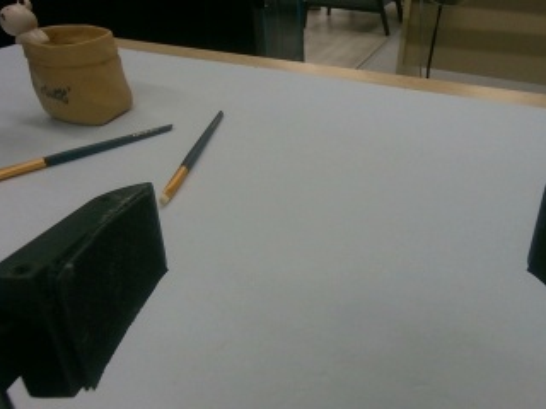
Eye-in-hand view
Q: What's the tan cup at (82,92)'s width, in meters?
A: 0.080 m
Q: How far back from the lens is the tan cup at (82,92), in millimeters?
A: 342 mm
